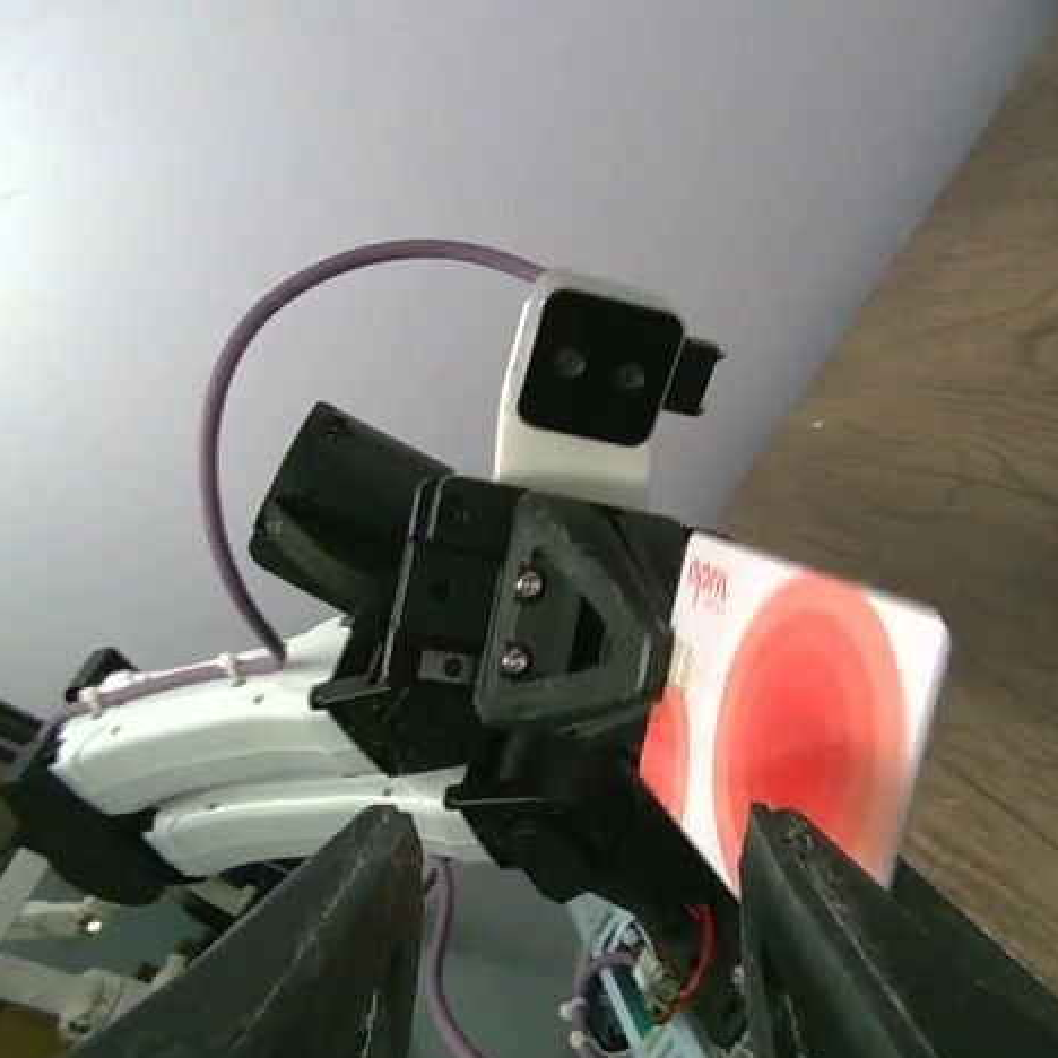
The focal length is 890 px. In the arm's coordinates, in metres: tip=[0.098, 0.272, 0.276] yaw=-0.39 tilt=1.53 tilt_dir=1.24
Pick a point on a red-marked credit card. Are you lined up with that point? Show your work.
Red-marked credit card: pixel (805, 679)
Going straight down, the gripper lands: right of the image
Gap right in the image ≈ 0.015 m, ignoring height (the point only appears left of the landing spot because of the viewpoint)
Gap up in the image ≈ 0.043 m
Image right, in the arm's axes = (cos(yaw), sin(yaw)) = (cos(-0.39), sin(-0.39)) = (0.925, -0.380)
Image up, in the arm's axes = (-sin(yaw), cos(yaw)) = (0.380, 0.925)
Move = gap right × image right + gap up × image up = 0.015 × (0.925, -0.380) + 0.043 × (0.380, 0.925) = (0.030, 0.034) m
New position = tip + move = (0.098, 0.272) + (0.030, 0.034) = (0.128, 0.306) m
Distance to move = √(0.030² + 0.034²) = 0.045 m
Lined up (within 0.02 m)? 0.045 ≥ 0.02, so no
